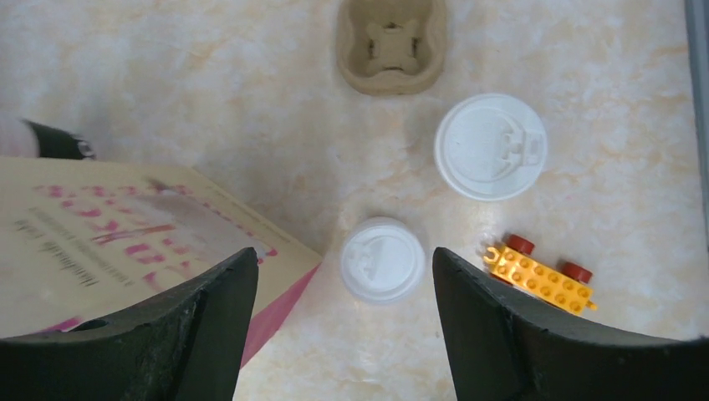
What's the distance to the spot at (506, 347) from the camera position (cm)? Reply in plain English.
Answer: Somewhere near 7.9 centimetres.
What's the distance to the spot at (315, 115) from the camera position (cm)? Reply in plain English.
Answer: Somewhere near 43.1 centimetres.
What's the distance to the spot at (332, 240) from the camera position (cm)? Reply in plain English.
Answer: Somewhere near 43.3 centimetres.
